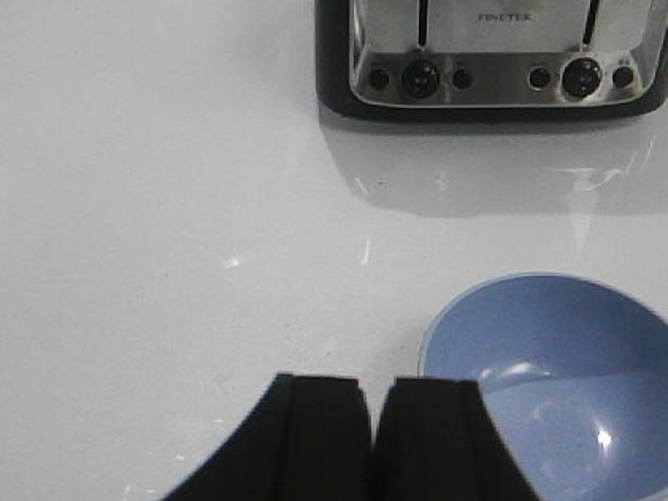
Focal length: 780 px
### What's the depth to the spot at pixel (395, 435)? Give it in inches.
Around 3.9 inches

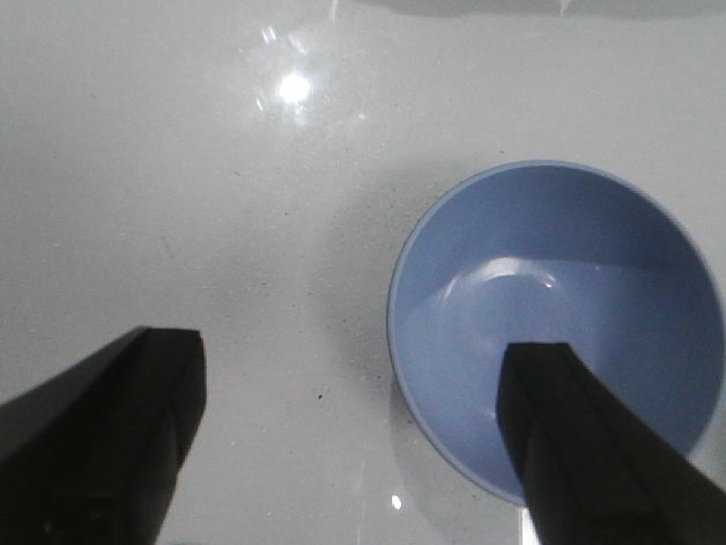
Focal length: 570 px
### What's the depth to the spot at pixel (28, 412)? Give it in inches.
Around 3.1 inches

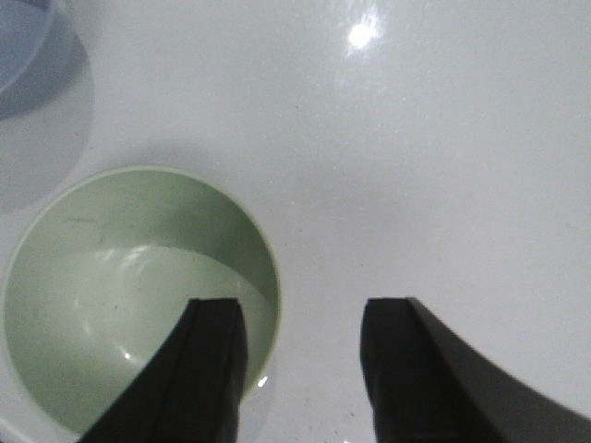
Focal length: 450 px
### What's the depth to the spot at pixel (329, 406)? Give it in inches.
Around 10.1 inches

